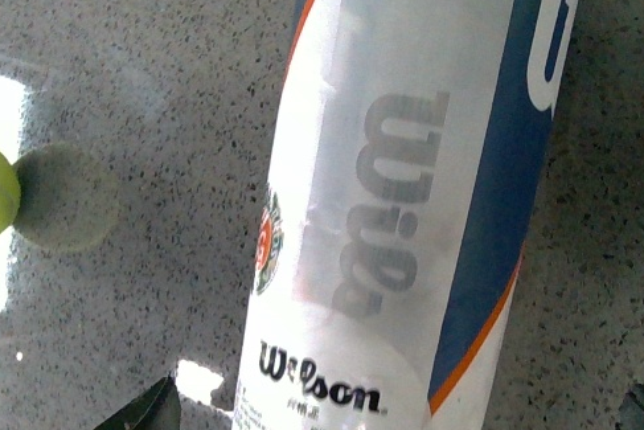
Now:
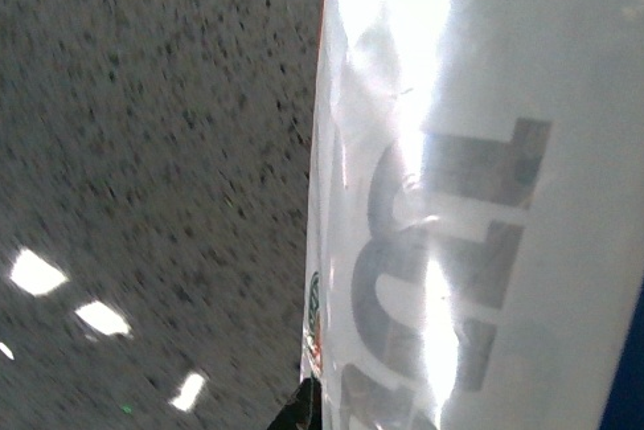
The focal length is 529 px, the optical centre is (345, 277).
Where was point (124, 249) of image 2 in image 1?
hidden
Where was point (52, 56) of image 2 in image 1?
[209, 197]
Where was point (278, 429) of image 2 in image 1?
on the gripper
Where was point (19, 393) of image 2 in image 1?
out of view
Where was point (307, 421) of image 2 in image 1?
on the gripper
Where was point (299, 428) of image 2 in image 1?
on the gripper
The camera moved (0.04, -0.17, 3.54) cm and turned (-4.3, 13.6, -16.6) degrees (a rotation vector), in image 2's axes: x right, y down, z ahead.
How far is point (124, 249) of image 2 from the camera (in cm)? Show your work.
In image 1: hidden, so can't triangulate
Depth by eye ≈ 16.8 cm
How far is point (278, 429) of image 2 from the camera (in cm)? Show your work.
In image 1: it moves with the camera, so can't triangulate
Depth by eye ≈ 7.9 cm
